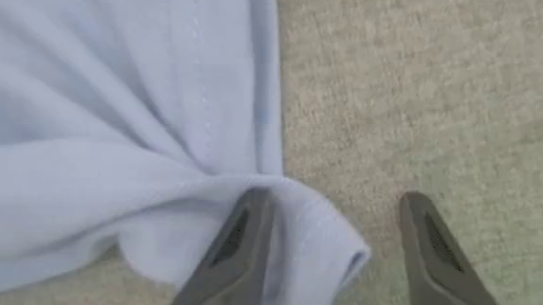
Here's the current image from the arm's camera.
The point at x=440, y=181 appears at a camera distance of 10.9 centimeters.
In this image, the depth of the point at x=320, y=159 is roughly 12.2 centimeters.
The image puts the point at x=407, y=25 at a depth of 11.0 centimeters.
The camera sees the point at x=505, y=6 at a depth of 10.4 centimeters.
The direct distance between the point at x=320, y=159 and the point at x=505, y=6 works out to 5.8 centimeters.
